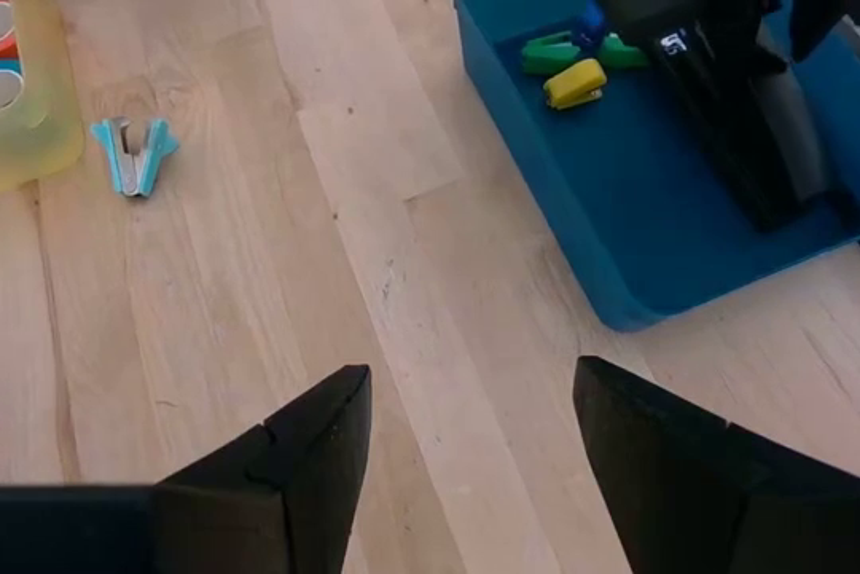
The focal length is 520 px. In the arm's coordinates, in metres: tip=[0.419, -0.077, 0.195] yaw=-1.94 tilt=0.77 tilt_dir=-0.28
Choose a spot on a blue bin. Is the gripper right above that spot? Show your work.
Blue bin: pixel (663, 244)
Spot straight below the gripper: (467, 459)
Offset right in the image ≈ 0.127 m
Offset up in the image ≈ 0.129 m
Image right, in the arm's axes = (cos(yaw), sin(yaw)) = (cos(-1.94), sin(-1.94)) = (-0.361, -0.933)
Image up, in the arm's axes = (-sin(yaw), cos(yaw)) = (0.933, -0.361)
Move = offset right · image right + offset up · image up = 0.127 · (-0.361, -0.933) + 0.129 · (0.933, -0.361) = (0.075, -0.165) m
New position = tip + move = (0.419, -0.077) + (0.075, -0.165) = (0.494, -0.242) m
Length of the move = √(0.075² + (-0.165)²) = 0.181 m
Lined up (within 0.02 m)? 0.181 ≥ 0.02, so no
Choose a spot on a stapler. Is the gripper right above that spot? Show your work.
Stapler: pixel (730, 80)
Spot straight below the gripper: (467, 459)
Offset right in the image ≈ 0.168 m
Offset up in the image ≈ 0.219 m
Image right, in the arm's axes = (cos(yaw), sin(yaw)) = (cos(-1.94), sin(-1.94)) = (-0.361, -0.933)
Image up, in the arm's axes = (-sin(yaw), cos(yaw)) = (0.933, -0.361)
Move = offset right · image right + offset up · image up = 0.168 · (-0.361, -0.933) + 0.219 · (0.933, -0.361) = (0.144, -0.236) m
New position = tip + move = (0.419, -0.077) + (0.144, -0.236) = (0.563, -0.313) m
Length of the move = √(0.144² + (-0.236)²) = 0.276 m
Lined up (within 0.02 m)? 0.276 ≥ 0.02, so no
